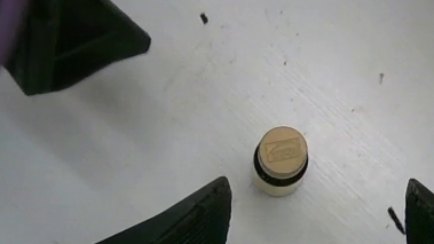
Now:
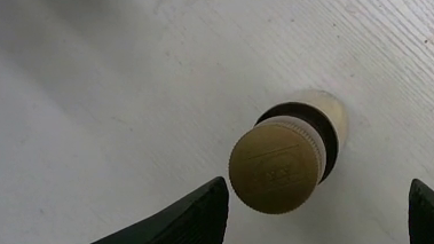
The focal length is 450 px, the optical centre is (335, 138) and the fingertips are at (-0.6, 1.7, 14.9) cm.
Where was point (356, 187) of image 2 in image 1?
[309, 211]
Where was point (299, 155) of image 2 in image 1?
[298, 144]
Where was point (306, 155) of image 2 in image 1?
[301, 146]
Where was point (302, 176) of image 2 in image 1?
[297, 162]
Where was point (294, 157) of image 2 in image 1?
[295, 145]
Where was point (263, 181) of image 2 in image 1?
[276, 159]
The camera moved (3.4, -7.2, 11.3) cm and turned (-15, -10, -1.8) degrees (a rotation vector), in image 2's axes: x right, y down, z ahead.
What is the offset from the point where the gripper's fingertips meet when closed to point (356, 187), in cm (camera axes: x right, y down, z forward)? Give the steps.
Same point in image 1: (309, 211)
Lens distortion: small
Corrected for the turn = (309, 211) rotated by (15, 10, 1.8) degrees = (388, 93)
Parallax in y = 93 − 187 = -94 px
Pixels from centre = 93 − 138 = -45 px
Depth = (focal length × move down − pixels from centre × move ahead) / parallax = (450 × (-7.2) − (-45) × 11.3) / (-94) = (-3240 − (-508.5)) / (-94) = -2731.5 / (-94) = 29.1 cm
Right of the camera = (x − centre x) × depth / focal length = (356 − 335) × 29.1 / 450 = 1.4 cm
Down from the camera = (y − centre y) × depth / focal length = (187 − 138) × 29.1 / 450 = 3.2 cm
Offset = (right, down, depth) − fingertips = (1.4, 3.2, 29.1) − (-0.6, 1.7, 14.9) = (2.0, 1.5, 14.2) cm
Would the fingertips close on that exact spot? no
